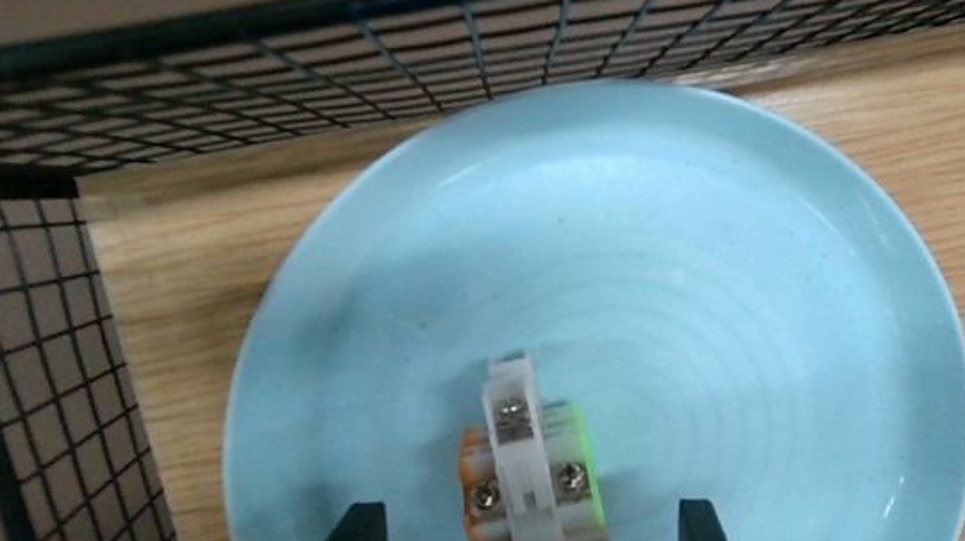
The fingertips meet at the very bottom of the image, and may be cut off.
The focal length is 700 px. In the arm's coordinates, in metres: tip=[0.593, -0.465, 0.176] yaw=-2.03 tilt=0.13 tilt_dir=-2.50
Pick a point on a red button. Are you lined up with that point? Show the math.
Red button: pixel (535, 504)
Spot straight below the gripper: (534, 531)
Offset right in the image: about 0.000 m
Offset up in the image: about 0.011 m
Image right, in the arm's axes = (cos(yaw), sin(yaw)) = (cos(-2.03), sin(-2.03)) = (-0.443, -0.896)
Image up, in the arm's axes = (-sin(yaw), cos(yaw)) = (0.896, -0.443)
Move = offset right * image right + offset up * image up = 0.000 * (-0.443, -0.896) + 0.011 * (0.896, -0.443) = (0.010, -0.005) m
New position = tip + move = (0.593, -0.465) + (0.010, -0.005) = (0.603, -0.470) m
Distance to move = sqrt(0.010^2 + (-0.005)^2) = 0.011 m
Lined up (within 0.02 m)? 0.011 < 0.02, so yes
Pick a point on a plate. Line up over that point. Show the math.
Plate: pixel (717, 279)
Spot straight below the gripper: (534, 531)
Offset right in the image: about 0.051 m
Offset up in the image: about 0.055 m
Image right, in the arm's axes = (cos(yaw), sin(yaw)) = (cos(-2.03), sin(-2.03)) = (-0.443, -0.896)
Image up, in the arm's axes = (-sin(yaw), cos(yaw)) = (0.896, -0.443)
Move = offset right * image right + offset up * image up = 0.051 * (-0.443, -0.896) + 0.055 * (0.896, -0.443) = (0.027, -0.070) m
New position = tip + move = (0.593, -0.465) + (0.027, -0.070) = (0.620, -0.535) m
Distance to move = sqrt(0.027^2 + (-0.070)^2) = 0.075 m
Lined up before moving (within 0.02 m)? 0.075 >= 0.02, so no
